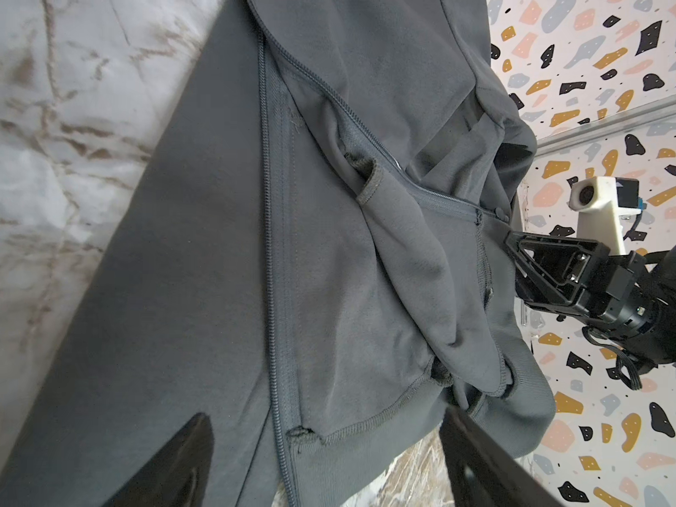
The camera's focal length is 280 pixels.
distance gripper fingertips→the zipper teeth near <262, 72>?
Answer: 181 mm
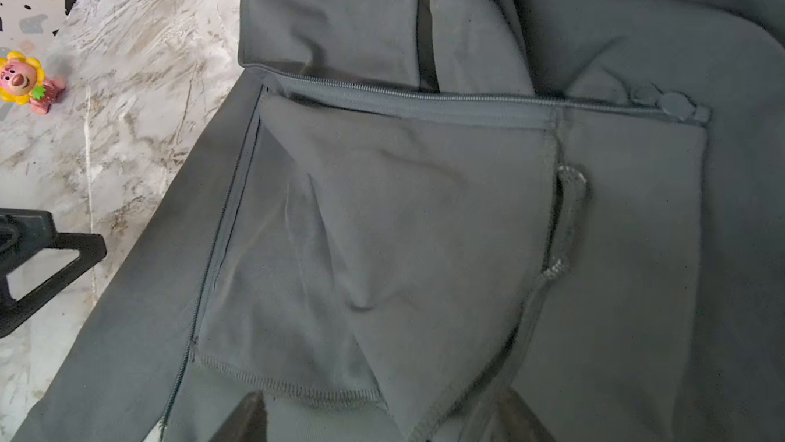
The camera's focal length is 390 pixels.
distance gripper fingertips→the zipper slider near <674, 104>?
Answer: 192 mm
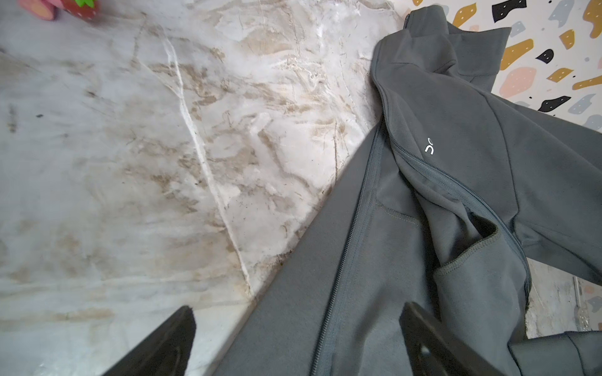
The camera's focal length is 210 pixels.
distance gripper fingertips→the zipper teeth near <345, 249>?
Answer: 123 mm
